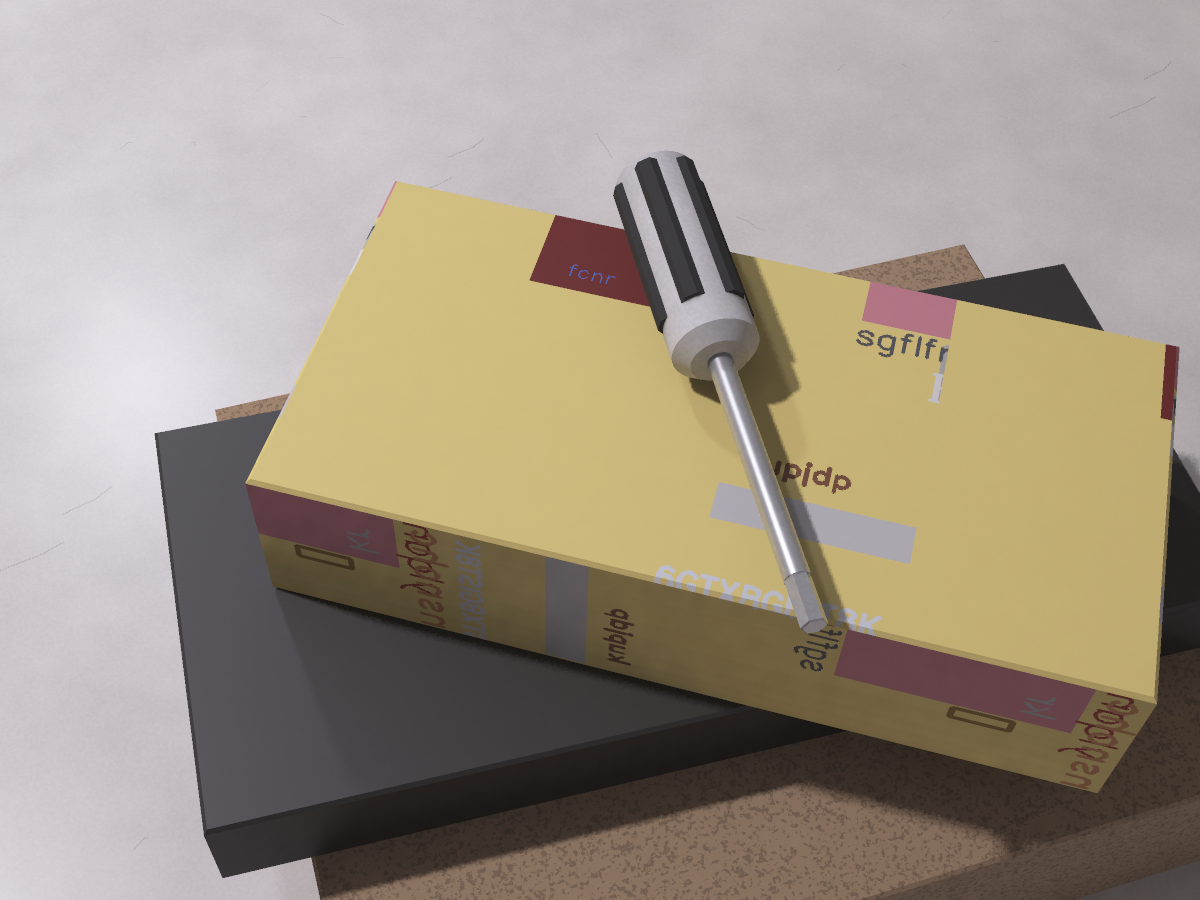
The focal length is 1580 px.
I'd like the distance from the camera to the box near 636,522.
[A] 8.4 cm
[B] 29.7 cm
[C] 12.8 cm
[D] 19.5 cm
B
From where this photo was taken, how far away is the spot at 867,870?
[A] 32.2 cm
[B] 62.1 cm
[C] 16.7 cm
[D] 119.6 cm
A
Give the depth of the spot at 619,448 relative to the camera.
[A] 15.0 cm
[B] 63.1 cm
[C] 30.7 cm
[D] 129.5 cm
C
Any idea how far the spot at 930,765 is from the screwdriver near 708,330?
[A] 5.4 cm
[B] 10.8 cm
B
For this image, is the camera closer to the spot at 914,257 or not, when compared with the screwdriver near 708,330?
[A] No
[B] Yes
A
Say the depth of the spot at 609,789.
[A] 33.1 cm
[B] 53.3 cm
A
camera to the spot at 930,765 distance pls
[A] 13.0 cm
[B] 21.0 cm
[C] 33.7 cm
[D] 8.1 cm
C
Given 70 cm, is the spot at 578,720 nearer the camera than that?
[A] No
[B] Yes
B
